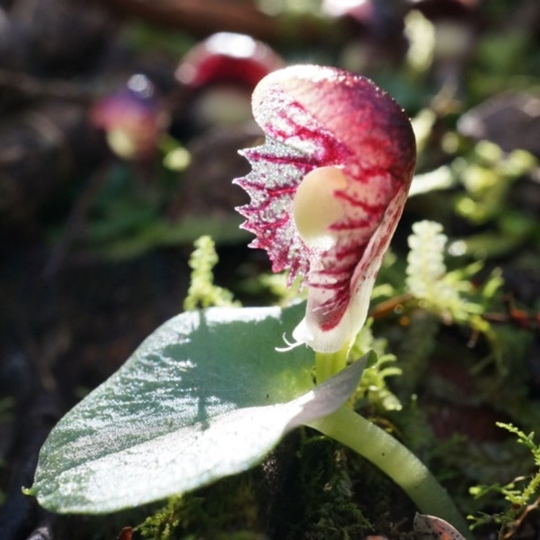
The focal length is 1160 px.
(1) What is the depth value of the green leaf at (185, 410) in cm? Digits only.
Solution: 8.5
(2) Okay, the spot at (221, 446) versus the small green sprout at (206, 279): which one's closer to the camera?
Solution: spot at (221, 446)
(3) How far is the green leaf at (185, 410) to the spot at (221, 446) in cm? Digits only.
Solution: 0.9
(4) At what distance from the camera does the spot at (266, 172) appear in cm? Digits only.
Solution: 8.7
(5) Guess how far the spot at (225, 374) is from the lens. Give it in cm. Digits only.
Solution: 8.9
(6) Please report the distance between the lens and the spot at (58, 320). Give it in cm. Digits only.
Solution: 13.5
